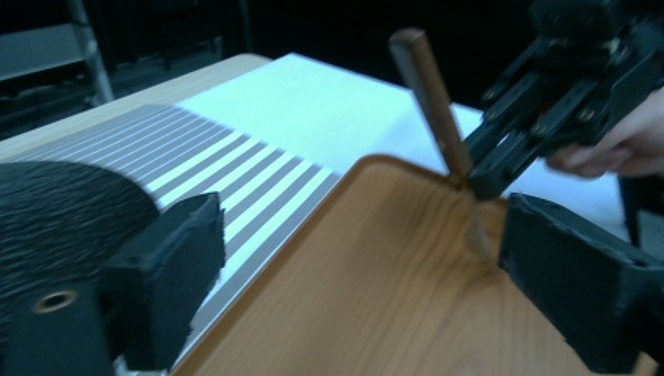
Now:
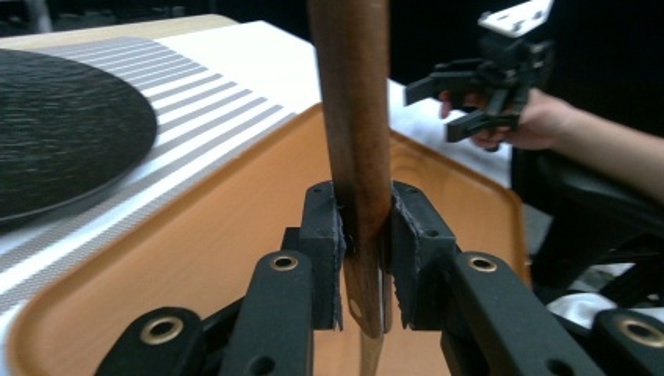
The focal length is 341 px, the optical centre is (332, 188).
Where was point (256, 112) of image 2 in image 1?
[289, 181]
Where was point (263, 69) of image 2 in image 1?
[296, 118]
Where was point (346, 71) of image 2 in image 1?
moved
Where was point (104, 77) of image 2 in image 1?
[109, 178]
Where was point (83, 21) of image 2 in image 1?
[137, 67]
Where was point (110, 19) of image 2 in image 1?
[160, 61]
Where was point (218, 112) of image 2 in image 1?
[245, 190]
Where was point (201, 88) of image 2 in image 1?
[225, 159]
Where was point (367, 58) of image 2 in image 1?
moved
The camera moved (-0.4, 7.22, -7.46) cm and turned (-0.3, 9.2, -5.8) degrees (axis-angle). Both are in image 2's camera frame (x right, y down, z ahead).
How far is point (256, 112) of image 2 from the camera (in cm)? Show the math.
Match in image 1: (289, 181)
Lens distortion: small
With the camera's turn undone = (289, 181) rotated by (0.3, -9.2, 5.8) degrees = (233, 172)
Disparity in y = 172 - 112 = 60 px
Pixels from centre = 172 - 188 = -16 px
Depth = (focal length * move down - pixels from centre * move ahead) / disparity = (341 * 7.22 - (-16) * (-7.46)) / 60 = (2462.02 - 119.36) / 60 = 2342.66 / 60 = 39.0 cm
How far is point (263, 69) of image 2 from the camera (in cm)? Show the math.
Match in image 1: (296, 118)
Lens distortion: small
With the camera's turn undone = (296, 118) rotated by (0.3, -9.2, 5.8) degrees = (247, 108)
Disparity in y = 108 - 69 = 39 px
Pixels from centre = 108 - 188 = -80 px
Depth = (focal length * move down - pixels from centre * move ahead) / disparity = (341 * 7.22 - (-80) * (-7.46)) / 39 = (2462.02 - 596.8) / 39 = 1865.22 / 39 = 47.8 cm
